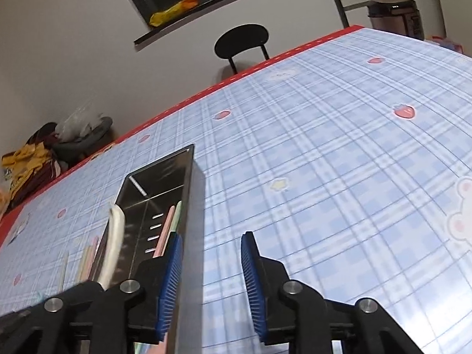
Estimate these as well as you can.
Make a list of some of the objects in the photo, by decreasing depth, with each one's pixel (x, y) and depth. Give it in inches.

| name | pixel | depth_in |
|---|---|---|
| white plastic bag | [86, 117] | 42.5 |
| black chair | [239, 39] | 38.2 |
| yellow bag | [18, 166] | 36.7 |
| pink straw | [160, 246] | 9.3 |

